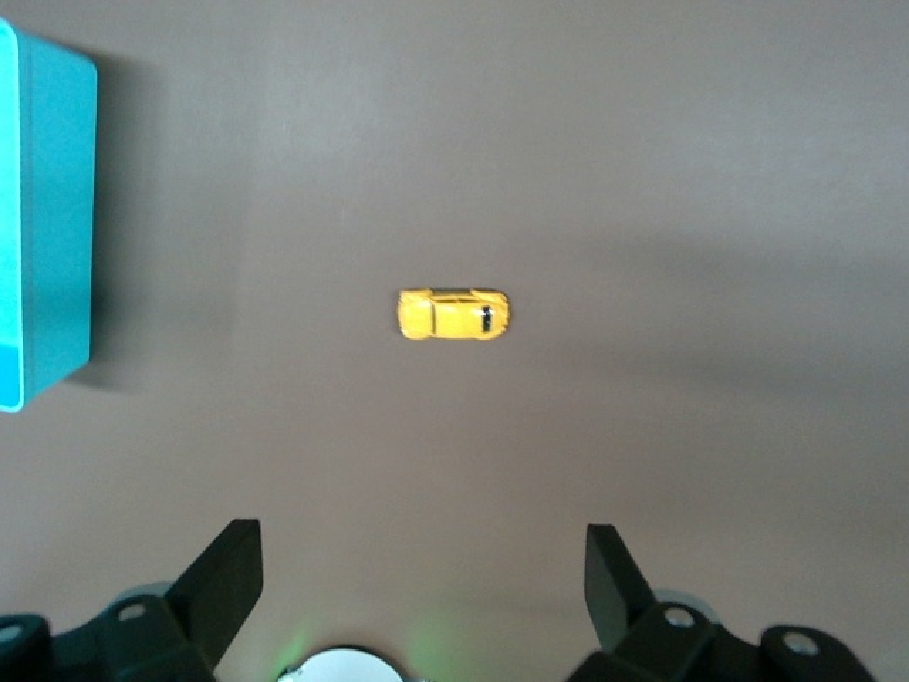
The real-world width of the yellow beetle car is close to 4.5 centimetres.
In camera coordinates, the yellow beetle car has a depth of 52.5 centimetres.
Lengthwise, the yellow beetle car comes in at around 11.0 centimetres.
